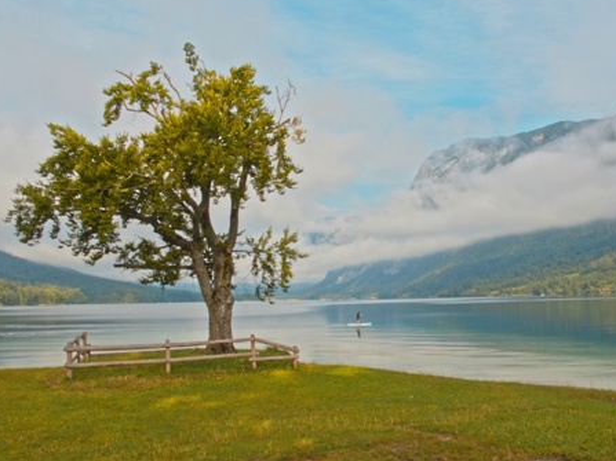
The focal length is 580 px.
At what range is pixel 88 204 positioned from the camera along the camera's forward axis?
1339 inches

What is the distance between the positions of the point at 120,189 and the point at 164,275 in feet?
29.0

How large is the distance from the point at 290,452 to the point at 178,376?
16567mm

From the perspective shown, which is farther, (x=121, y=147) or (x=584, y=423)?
(x=121, y=147)

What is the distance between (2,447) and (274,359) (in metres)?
18.7

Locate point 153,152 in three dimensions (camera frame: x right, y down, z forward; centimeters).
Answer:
(-929, -473, 3486)

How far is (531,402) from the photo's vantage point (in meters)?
24.0

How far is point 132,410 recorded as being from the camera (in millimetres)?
22360

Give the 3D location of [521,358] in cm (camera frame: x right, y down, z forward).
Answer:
(2351, 1411, 6442)

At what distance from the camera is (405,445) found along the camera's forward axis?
16.0m

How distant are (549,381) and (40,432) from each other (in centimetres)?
3823

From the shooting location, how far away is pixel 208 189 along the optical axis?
38.1 meters

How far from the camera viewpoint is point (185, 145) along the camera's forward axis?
111 feet

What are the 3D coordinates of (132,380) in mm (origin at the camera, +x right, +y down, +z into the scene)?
(-8820, 7555, 29252)

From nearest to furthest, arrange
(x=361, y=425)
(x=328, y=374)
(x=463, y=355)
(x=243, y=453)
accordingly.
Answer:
1. (x=243, y=453)
2. (x=361, y=425)
3. (x=328, y=374)
4. (x=463, y=355)

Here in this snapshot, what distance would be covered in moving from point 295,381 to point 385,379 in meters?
5.11

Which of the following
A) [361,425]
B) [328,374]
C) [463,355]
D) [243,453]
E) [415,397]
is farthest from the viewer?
[463,355]

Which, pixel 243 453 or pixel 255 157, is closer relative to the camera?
pixel 243 453

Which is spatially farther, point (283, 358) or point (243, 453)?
point (283, 358)

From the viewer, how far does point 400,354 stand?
7019cm

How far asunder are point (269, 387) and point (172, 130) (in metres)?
16.8

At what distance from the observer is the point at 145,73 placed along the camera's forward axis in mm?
38190

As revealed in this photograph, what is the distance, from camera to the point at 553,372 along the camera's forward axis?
172 feet
